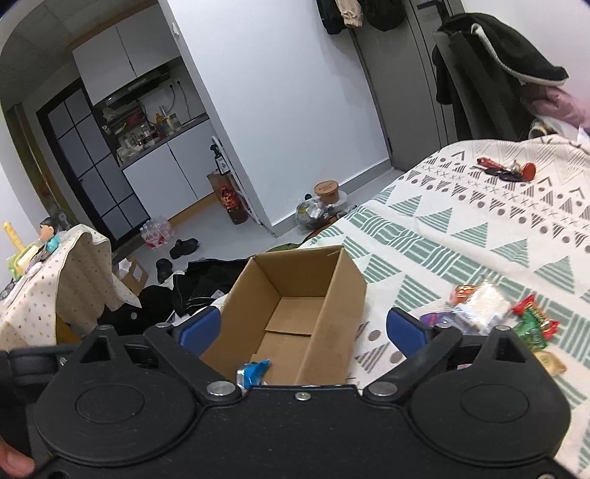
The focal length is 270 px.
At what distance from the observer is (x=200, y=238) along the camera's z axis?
1.92 metres

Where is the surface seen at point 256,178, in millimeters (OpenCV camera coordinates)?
(-238, -332, 1386)

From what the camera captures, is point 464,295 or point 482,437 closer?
point 482,437

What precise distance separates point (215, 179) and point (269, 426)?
6.977ft

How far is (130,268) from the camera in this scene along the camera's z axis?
61.75 inches

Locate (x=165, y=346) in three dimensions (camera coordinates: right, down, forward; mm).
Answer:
(-42, 32, 73)

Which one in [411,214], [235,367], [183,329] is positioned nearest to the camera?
[183,329]

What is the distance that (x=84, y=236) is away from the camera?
21.36 inches

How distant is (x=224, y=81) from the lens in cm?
111.7

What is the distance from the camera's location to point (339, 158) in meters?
1.55

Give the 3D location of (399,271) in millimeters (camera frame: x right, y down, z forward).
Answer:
(148, 43, 404)

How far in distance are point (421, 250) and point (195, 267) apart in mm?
923

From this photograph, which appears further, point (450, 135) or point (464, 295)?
point (450, 135)

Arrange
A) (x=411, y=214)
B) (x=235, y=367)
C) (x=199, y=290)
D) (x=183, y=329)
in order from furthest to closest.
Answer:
(x=199, y=290) → (x=411, y=214) → (x=235, y=367) → (x=183, y=329)

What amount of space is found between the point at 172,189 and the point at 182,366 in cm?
256.0

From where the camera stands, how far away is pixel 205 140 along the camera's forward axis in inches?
88.79

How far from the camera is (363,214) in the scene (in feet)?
1.81

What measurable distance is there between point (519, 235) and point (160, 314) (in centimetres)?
137.3

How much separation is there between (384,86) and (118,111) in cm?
247.0

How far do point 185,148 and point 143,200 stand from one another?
2.009ft

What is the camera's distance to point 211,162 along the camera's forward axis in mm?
2360

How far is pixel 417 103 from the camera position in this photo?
1.24 meters

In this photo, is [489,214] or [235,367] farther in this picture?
[489,214]
